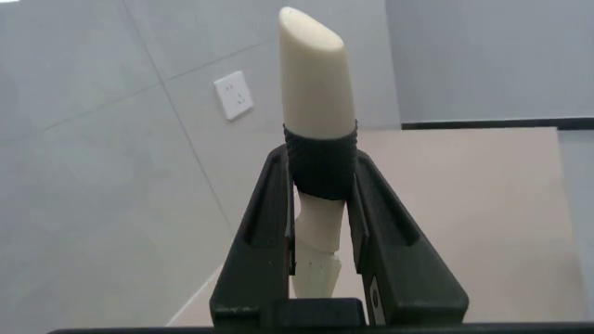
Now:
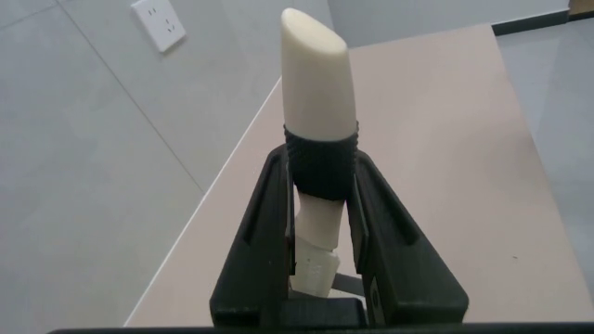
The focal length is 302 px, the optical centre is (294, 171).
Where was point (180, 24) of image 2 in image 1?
[250, 98]
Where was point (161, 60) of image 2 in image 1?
[227, 125]
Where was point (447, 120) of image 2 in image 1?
[481, 224]
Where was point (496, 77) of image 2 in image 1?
[544, 189]
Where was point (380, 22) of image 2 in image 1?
[446, 104]
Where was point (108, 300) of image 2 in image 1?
[131, 323]
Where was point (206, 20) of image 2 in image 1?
[273, 95]
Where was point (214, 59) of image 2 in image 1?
[273, 127]
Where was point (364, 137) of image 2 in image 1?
hidden
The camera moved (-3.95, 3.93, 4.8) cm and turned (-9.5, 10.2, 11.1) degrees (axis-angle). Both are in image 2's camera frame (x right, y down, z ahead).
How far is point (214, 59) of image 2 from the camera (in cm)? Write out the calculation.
Same point in image 1: (273, 127)
Lens distortion: small
Without the rotation = (273, 127) rotated by (9.5, -10.2, -11.1) degrees = (202, 83)
Shift in y = 83 - 59 = 24 px
Pixels from centre = 83 - 171 = -88 px
Depth = (focal length · move down - pixels from centre · move ahead) / shift = (302 · 3.93 - (-88) · 4.8) / 24 = (1186.86 - (-422.4)) / 24 = 1609.26 / 24 = 67.1 cm
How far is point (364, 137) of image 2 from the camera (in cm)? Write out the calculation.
Same point in image 1: hidden, so can't triangulate
Estimated depth ≈ 59.6 cm
